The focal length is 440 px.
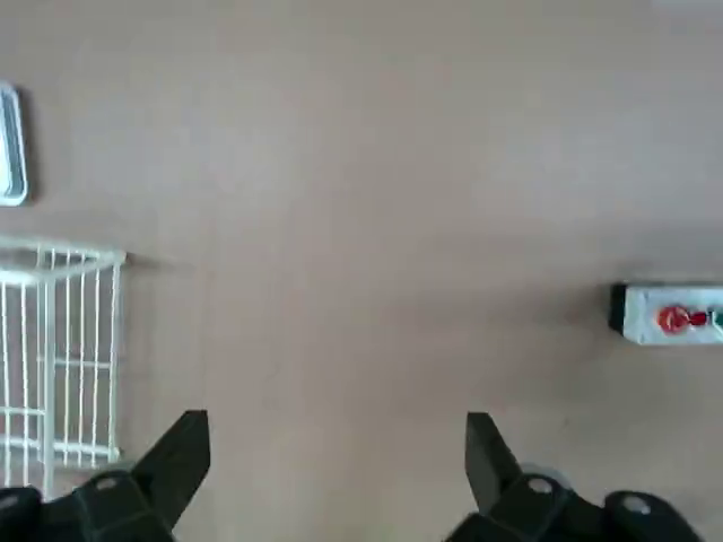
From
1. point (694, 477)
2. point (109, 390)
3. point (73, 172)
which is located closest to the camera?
point (73, 172)

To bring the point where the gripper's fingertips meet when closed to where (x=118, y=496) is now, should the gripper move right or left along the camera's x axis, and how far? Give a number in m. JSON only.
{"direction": "left", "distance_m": 0.044}

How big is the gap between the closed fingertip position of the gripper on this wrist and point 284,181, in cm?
47.5

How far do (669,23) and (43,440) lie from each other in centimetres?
100.6

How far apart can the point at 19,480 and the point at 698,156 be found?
42.41 inches

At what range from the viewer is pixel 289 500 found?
66.9cm

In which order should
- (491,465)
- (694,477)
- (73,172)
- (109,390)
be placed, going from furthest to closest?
(694,477) > (109,390) > (73,172) > (491,465)

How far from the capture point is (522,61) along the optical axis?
565 mm

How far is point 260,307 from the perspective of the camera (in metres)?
0.615

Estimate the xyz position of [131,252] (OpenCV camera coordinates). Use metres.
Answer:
(-0.317, -0.034, 0.596)

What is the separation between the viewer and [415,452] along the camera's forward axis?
2.161 ft

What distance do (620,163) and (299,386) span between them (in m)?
0.544

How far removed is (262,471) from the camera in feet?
2.162

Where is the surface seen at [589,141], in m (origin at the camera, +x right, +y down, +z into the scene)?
(0.303, -0.182, 0.585)

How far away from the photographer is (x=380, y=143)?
579mm

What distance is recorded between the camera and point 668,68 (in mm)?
570

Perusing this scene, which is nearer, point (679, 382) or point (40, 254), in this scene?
point (40, 254)

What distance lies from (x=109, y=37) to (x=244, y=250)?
31.4 centimetres

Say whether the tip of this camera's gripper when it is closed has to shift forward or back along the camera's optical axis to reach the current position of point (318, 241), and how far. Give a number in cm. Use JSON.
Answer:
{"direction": "forward", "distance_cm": 44.4}

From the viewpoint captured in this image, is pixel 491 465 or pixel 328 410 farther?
pixel 328 410

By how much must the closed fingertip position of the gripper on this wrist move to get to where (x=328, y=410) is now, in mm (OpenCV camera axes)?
(-44, 145, 488)

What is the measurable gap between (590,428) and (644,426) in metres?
0.084

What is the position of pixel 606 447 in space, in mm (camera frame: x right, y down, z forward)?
(371, 261, 664)

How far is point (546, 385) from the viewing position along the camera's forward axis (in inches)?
25.38

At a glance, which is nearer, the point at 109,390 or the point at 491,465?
the point at 491,465

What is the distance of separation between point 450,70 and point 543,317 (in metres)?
0.363

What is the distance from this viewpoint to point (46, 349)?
0.599 meters
